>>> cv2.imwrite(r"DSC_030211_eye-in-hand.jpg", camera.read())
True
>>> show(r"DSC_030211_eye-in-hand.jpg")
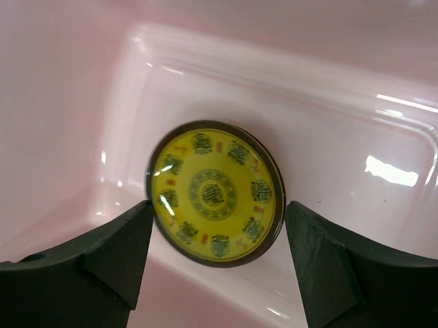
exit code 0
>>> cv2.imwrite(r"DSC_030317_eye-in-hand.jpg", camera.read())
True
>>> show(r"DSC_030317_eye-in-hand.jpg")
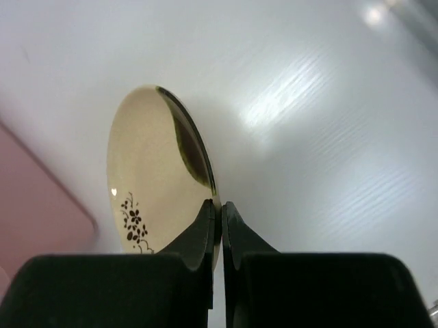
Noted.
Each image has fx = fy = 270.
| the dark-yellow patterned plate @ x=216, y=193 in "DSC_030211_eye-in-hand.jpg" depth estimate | 27.4 centimetres. |
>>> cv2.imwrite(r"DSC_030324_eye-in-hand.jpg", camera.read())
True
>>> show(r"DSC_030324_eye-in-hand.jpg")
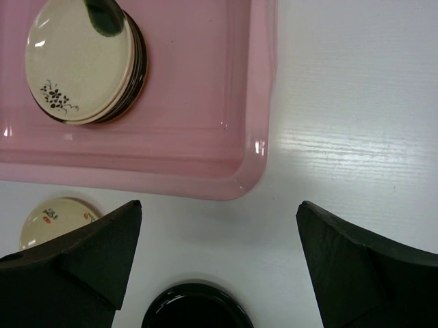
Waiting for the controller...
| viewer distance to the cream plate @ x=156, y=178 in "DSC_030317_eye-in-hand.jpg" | 18.4 centimetres. |
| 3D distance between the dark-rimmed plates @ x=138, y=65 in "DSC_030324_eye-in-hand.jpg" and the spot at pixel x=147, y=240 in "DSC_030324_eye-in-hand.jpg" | 21.6 centimetres. |
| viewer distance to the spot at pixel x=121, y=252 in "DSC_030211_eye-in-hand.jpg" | 10.2 centimetres. |
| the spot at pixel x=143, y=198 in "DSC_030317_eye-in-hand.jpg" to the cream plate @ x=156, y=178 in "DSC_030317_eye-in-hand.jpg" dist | 2.2 centimetres. |
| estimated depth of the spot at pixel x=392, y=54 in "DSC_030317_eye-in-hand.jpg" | 22.7 centimetres. |
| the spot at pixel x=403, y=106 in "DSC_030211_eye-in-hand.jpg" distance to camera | 22.1 centimetres. |
